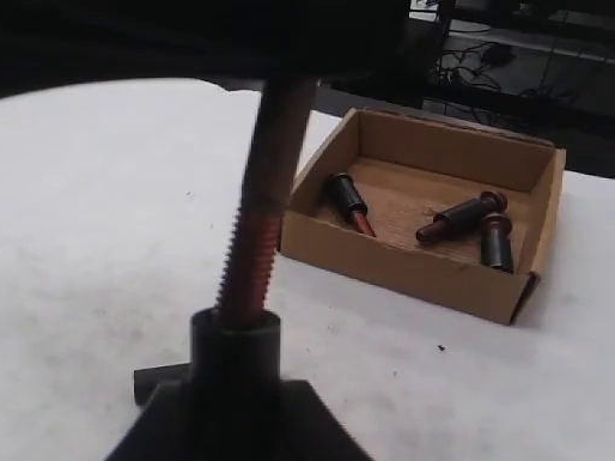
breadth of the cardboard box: 15.6cm.
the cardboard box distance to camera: 47.2cm.
